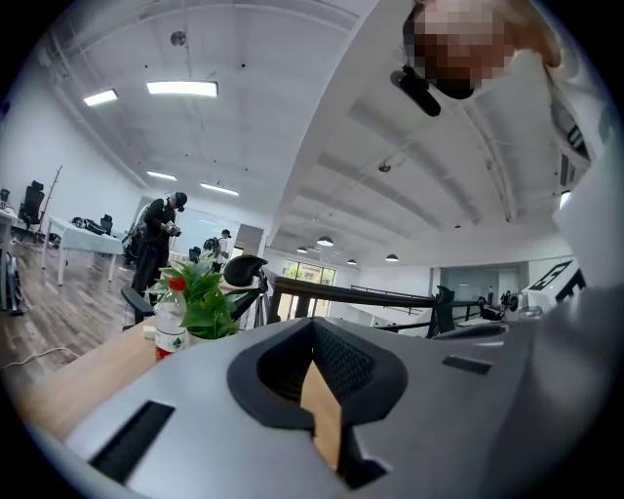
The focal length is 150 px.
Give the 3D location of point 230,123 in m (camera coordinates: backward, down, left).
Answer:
(-2.359, -2.685, 1.731)

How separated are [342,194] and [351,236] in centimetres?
291.8

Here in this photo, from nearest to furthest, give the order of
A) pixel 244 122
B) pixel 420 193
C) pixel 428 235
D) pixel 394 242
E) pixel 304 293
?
pixel 304 293, pixel 244 122, pixel 420 193, pixel 428 235, pixel 394 242

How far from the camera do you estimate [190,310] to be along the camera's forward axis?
23.2 cm

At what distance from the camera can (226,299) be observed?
32.1 centimetres

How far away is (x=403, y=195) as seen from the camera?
12.371 ft

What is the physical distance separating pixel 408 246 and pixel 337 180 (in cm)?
471.2

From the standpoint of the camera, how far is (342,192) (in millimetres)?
4348

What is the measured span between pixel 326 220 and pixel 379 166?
13.605 feet

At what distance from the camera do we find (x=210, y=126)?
2.38 metres

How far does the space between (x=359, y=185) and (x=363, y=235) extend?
3.30m

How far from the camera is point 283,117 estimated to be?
2.23 metres

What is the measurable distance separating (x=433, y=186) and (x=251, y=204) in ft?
19.29

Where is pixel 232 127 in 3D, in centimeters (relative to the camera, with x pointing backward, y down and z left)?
(-246.9, -266.7, 173.1)

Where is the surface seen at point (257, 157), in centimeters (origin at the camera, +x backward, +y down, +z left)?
(-341.8, -240.5, 141.1)

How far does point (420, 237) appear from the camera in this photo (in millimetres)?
5628

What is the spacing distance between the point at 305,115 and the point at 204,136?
8.654 feet

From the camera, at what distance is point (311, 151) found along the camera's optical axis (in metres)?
1.24

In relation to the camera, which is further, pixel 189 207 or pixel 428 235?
pixel 428 235

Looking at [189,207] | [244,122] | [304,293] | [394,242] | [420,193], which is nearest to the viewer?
[304,293]

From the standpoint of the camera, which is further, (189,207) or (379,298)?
(189,207)

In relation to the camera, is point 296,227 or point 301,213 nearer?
point 301,213

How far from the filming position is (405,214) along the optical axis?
15.337 ft
